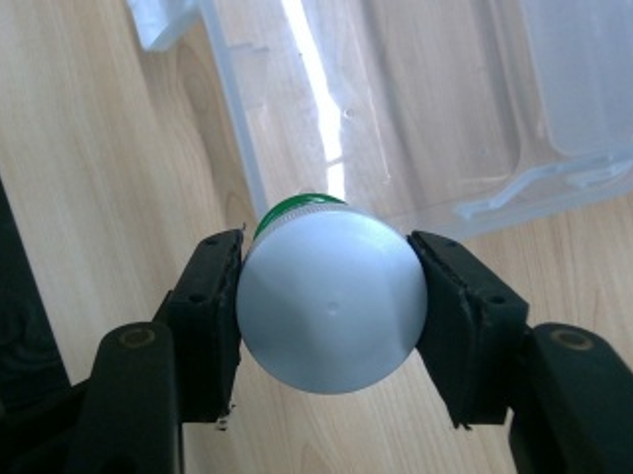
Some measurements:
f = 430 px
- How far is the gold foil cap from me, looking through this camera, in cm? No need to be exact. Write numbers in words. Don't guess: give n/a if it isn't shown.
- n/a
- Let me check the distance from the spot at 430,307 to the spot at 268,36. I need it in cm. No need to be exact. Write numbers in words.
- Twenty-three centimetres.
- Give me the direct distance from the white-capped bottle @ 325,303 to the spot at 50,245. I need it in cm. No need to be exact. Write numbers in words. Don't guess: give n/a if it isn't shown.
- Twenty-four centimetres.
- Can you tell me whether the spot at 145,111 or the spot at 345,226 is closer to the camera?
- The spot at 345,226.
